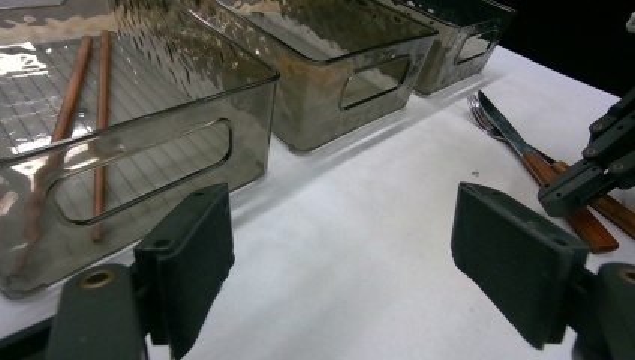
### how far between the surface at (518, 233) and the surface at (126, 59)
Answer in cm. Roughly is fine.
35 centimetres

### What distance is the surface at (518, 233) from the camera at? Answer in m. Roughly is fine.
0.07 metres

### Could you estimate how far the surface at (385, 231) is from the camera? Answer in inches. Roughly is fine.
8 inches

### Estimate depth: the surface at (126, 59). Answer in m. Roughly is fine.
0.30 metres

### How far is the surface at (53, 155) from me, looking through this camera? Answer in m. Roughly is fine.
0.12 metres

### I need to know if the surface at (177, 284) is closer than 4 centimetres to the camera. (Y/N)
N

